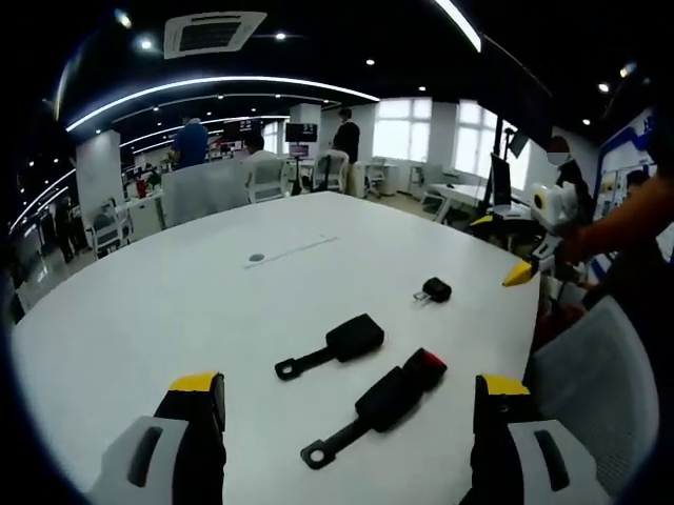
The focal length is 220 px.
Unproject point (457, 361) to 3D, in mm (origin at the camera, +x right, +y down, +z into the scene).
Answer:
(164, 136, 285)

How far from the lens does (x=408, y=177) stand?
14.631 feet

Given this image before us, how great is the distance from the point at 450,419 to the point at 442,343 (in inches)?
5.21

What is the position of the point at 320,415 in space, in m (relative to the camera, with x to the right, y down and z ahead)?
(-0.032, 0.167, 0.217)

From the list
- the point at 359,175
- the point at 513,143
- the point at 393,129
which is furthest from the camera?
the point at 393,129

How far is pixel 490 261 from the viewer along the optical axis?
0.584 meters

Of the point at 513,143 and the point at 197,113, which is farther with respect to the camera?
the point at 197,113

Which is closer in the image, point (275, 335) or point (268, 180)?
point (275, 335)

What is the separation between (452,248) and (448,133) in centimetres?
428.2

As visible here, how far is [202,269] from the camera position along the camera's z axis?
1.545ft

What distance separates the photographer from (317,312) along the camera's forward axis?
1.226ft

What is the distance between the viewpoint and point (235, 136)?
2.669 meters

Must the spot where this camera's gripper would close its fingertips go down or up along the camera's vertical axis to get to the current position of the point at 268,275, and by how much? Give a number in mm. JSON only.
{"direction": "up", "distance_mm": 48}

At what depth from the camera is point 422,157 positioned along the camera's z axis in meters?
4.123

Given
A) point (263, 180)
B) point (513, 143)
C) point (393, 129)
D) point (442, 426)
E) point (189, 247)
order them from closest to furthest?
point (442, 426), point (189, 247), point (513, 143), point (263, 180), point (393, 129)

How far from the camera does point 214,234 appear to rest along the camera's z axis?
675 millimetres

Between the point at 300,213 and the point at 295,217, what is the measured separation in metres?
0.054

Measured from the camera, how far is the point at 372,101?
175.84 inches

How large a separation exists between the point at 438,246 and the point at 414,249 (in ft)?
0.315

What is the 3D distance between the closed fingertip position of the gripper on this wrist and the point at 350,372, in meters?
0.175

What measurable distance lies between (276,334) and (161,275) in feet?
1.340

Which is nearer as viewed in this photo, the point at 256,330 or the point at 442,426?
the point at 442,426

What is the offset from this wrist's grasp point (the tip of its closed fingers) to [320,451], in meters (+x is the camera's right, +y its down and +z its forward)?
(-0.032, 0.129, 0.057)

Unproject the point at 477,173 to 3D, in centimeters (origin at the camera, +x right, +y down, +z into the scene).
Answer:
(246.8, -185.7, 343.4)

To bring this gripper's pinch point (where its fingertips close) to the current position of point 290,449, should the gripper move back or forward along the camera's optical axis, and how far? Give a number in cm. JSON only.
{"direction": "forward", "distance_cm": 5.8}

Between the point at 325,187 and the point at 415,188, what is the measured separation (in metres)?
2.408

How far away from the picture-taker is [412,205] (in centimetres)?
385.9
